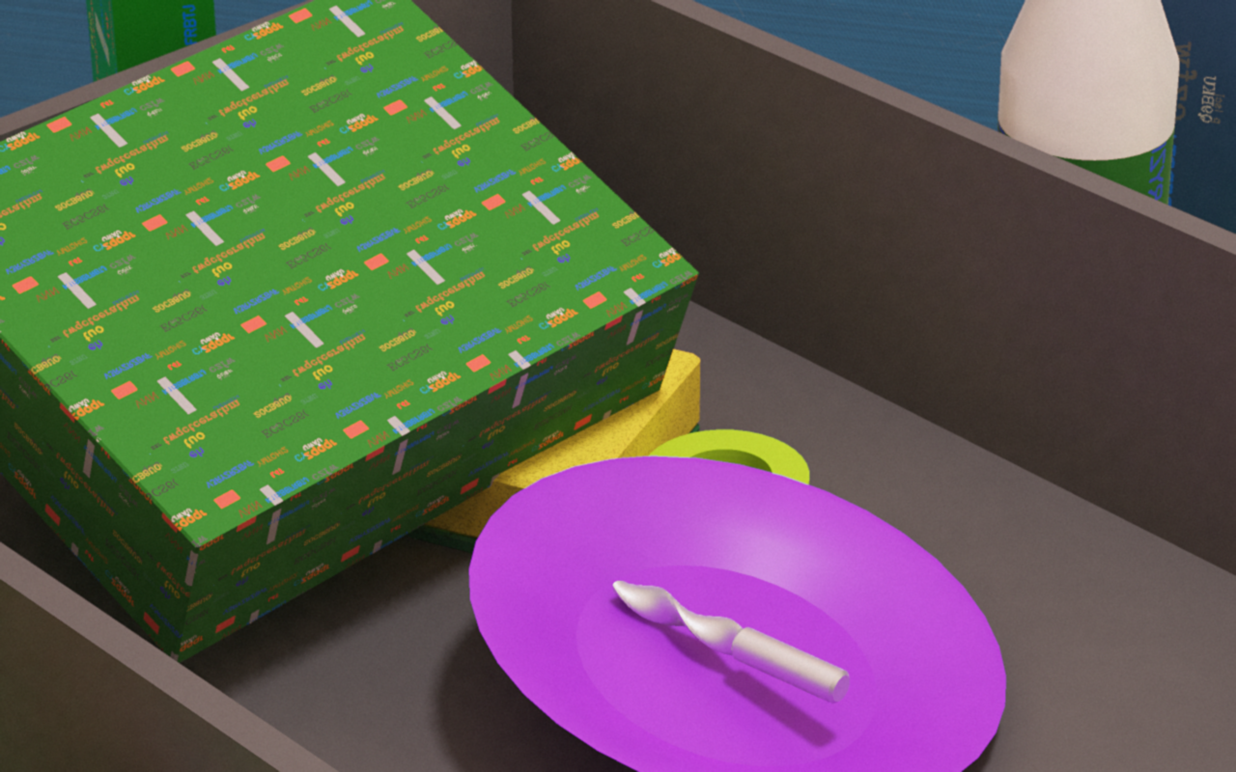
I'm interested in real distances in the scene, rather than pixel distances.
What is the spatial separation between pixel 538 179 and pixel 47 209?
0.541 feet

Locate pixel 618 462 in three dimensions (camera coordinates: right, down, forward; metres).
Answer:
(0.000, 0.025, 1.180)

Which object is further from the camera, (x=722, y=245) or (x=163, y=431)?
(x=722, y=245)

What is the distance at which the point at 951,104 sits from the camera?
69.73 inches

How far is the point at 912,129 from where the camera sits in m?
1.237

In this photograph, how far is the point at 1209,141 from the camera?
1311 millimetres

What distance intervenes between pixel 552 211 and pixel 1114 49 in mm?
194

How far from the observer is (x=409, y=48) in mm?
1237

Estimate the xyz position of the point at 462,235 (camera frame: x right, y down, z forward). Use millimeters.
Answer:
(-51, -49, 1184)

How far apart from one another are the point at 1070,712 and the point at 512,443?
0.201 m

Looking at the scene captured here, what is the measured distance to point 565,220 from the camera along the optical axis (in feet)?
3.933

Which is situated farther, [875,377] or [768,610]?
[875,377]

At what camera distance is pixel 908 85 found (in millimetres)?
1772

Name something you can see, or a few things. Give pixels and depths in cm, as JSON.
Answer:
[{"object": "plate", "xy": [748, 576], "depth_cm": 117.2}]

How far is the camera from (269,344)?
1136 mm

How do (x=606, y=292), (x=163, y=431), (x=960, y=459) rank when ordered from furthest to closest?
1. (x=960, y=459)
2. (x=606, y=292)
3. (x=163, y=431)

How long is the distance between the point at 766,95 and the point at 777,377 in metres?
0.104

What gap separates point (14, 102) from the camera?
75.40 inches
